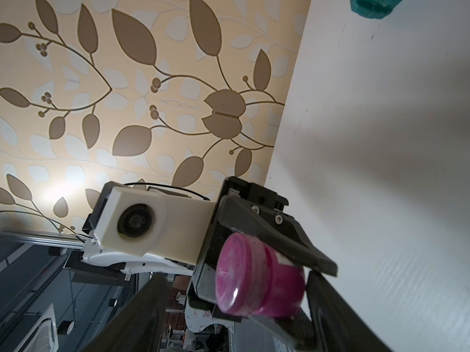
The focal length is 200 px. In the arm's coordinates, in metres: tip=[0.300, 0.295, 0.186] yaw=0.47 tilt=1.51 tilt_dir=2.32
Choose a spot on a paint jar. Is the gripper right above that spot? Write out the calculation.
Paint jar: at (283, 282)
Going straight down, the gripper lands at: (233, 285)
Error right in the picture ≈ 0.010 m
Error up in the picture ≈ -0.001 m
Picture right, in the arm's axes = (cos(yaw), sin(yaw)) = (cos(0.47), sin(0.47)) = (0.892, 0.453)
Picture up, in the arm's axes = (-sin(yaw), cos(yaw)) = (-0.453, 0.892)
Move = error right × picture right + error up × picture up = 0.010 × (0.892, 0.453) + (-0.001) × (-0.453, 0.892) = (0.009, 0.004) m
Goal = tip + move = (0.300, 0.295) + (0.009, 0.004) = (0.309, 0.299) m
Distance to move = √(0.009² + 0.004²) = 0.010 m
Lined up (within 0.02 m)? 0.010 < 0.02, so yes
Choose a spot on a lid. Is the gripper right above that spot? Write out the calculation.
Lid: at (233, 274)
Going straight down, the gripper lands at: (233, 285)
Error right in the picture ≈ 0.003 m
Error up in the picture ≈ 0.003 m
Picture right, in the arm's axes = (cos(yaw), sin(yaw)) = (cos(0.47), sin(0.47)) = (0.892, 0.453)
Picture up, in the arm's axes = (-sin(yaw), cos(yaw)) = (-0.453, 0.892)
Move = error right × picture right + error up × picture up = 0.003 × (0.892, 0.453) + 0.003 × (-0.453, 0.892) = (0.001, 0.004) m
Goal = tip + move = (0.300, 0.295) + (0.001, 0.004) = (0.301, 0.299) m
Distance to move = √(0.001² + 0.004²) = 0.004 m
Lined up (within 0.02 m)? 0.004 < 0.02, so yes
